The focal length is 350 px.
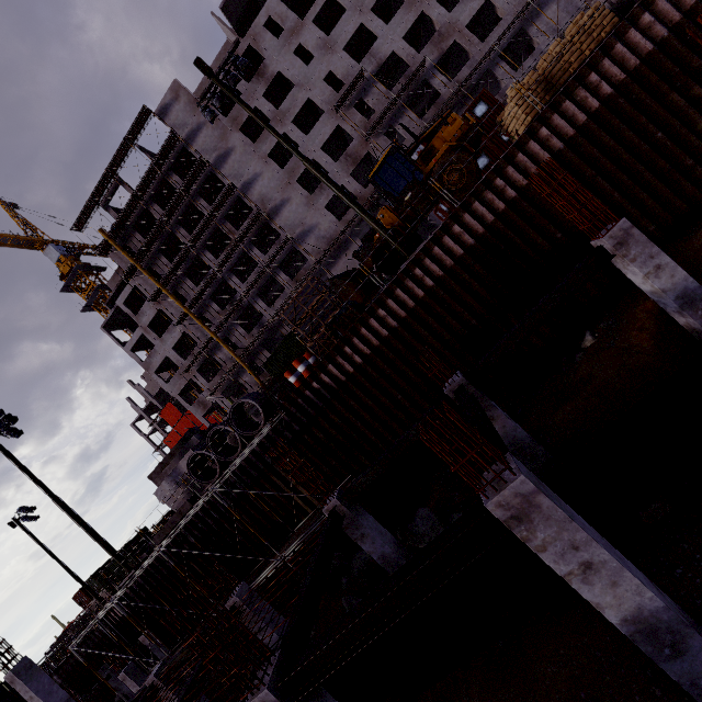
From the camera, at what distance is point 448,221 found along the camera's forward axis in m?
12.5

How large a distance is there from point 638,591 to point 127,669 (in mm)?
26987

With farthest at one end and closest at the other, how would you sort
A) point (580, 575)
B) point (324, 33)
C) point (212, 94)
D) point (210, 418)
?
point (210, 418)
point (324, 33)
point (212, 94)
point (580, 575)

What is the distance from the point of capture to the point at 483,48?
104 ft

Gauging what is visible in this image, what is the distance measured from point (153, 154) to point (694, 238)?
48550 mm

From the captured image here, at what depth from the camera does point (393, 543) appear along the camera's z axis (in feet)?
34.1

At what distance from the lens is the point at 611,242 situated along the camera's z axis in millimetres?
7941

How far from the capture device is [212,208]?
36656mm

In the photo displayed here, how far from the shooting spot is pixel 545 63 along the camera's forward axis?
12.1m

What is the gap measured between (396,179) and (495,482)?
3574cm

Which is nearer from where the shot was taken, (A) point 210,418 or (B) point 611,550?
(B) point 611,550

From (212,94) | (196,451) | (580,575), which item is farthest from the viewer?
(196,451)

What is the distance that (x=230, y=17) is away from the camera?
36469mm

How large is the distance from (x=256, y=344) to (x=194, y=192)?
17.8 metres

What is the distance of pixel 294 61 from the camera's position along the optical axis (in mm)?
34562

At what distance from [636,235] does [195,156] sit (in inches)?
1651

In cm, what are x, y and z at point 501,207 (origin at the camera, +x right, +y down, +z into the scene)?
(524, -498, 1220)

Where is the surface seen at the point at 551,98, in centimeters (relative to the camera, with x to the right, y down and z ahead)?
(703, -887, 1232)

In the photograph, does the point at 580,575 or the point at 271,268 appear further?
the point at 271,268

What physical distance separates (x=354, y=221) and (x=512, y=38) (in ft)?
68.7

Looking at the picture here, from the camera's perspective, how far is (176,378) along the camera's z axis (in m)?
42.5

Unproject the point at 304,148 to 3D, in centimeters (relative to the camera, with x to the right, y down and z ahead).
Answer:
(-475, -2061, 3575)

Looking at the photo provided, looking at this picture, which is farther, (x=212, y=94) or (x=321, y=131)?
(x=321, y=131)
